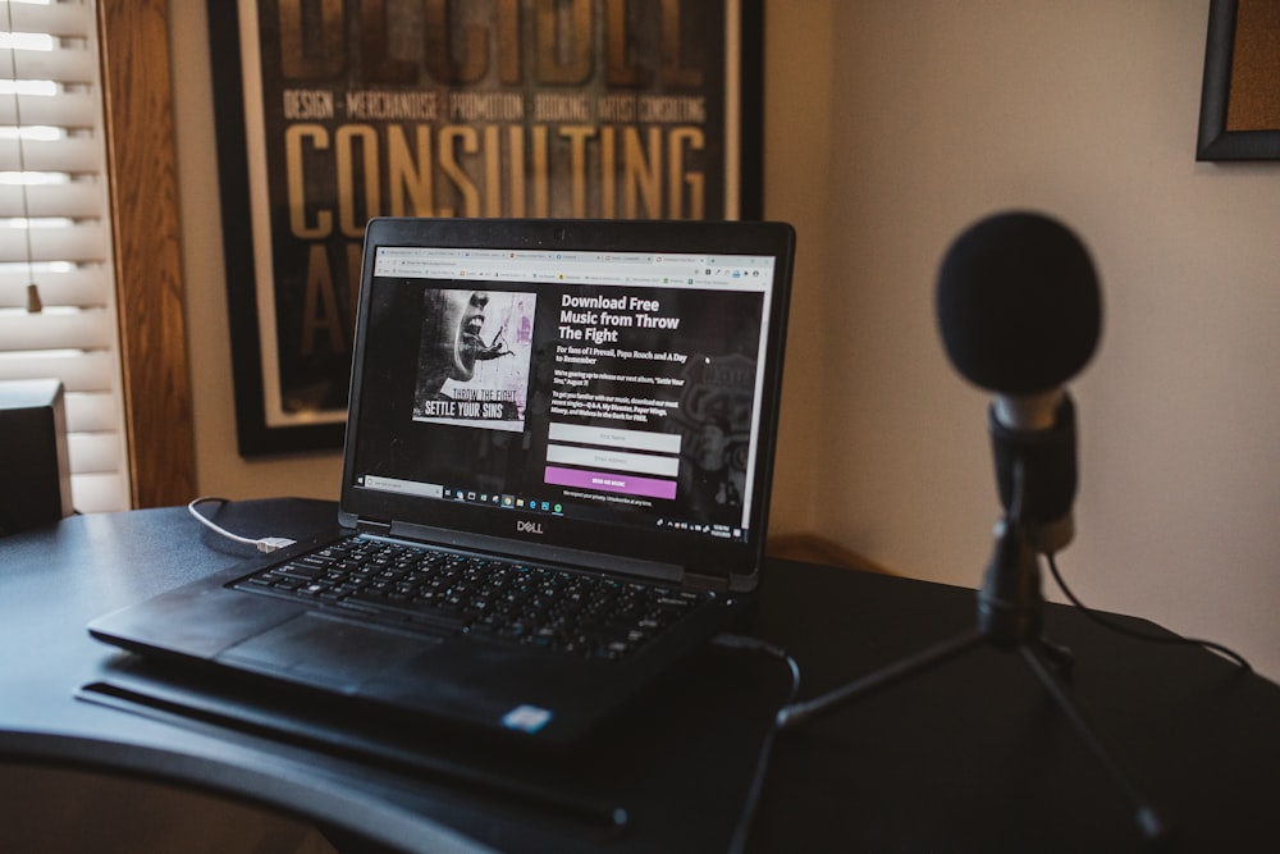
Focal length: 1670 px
- Is it the laptop keyboard or the microphone that's larger?
= laptop keyboard
- Planning a pinch grasp: is the laptop narrower than the 0.14 m finger gap? Return a boolean.
= False
- How wide is the microphone, for grasping purposes in m? Number only.
= 0.075
- How long would a straight line from the laptop at (524, 479) to the microphone cable at (1137, 631) be in m? Number only.
= 0.421
- How far is the laptop from me, looking through this camera in m? Number only.
= 1.163
- What distance is the microphone from the camera at in m? Number only.
= 0.858
